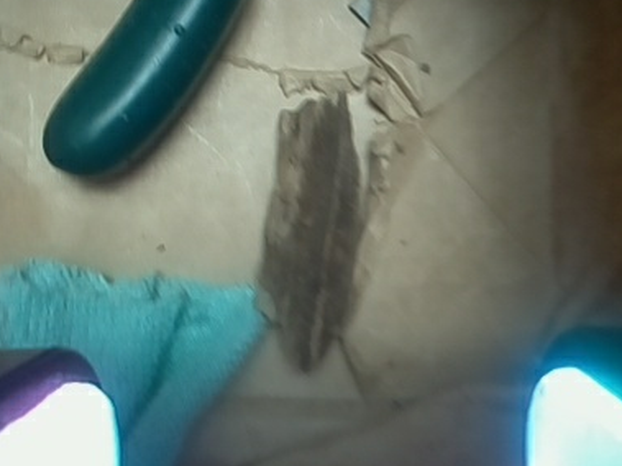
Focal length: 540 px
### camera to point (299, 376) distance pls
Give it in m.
Around 0.149 metres.

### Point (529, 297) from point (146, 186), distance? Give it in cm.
Around 11.3 centimetres.

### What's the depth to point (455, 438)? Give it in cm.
Around 15.3 centimetres.

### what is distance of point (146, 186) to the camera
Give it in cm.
Around 14.3 centimetres.

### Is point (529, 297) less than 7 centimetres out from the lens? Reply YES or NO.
NO.

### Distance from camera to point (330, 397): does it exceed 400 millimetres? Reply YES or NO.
NO.

